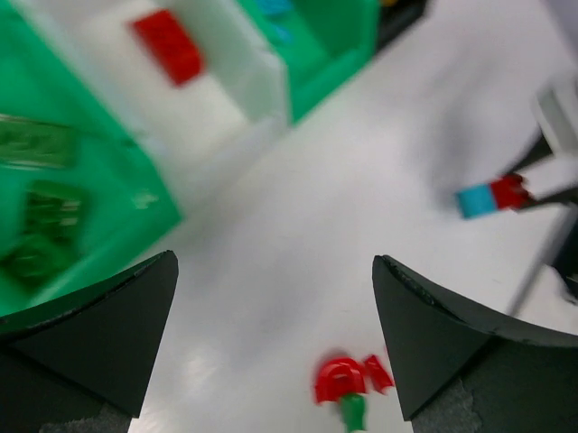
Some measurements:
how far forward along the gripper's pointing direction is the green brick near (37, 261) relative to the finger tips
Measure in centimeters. Something like 3.8 centimeters.
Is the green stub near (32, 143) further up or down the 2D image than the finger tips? The green stub near (32, 143) is further up in the 2D image.
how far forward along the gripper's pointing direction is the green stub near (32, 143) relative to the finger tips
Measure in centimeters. Something like 11.4 centimeters.
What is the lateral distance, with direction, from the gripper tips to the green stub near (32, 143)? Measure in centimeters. Roughly 17.6 centimeters left for the green stub near (32, 143).
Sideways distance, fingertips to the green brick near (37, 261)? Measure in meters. About 0.155 meters left, I think.
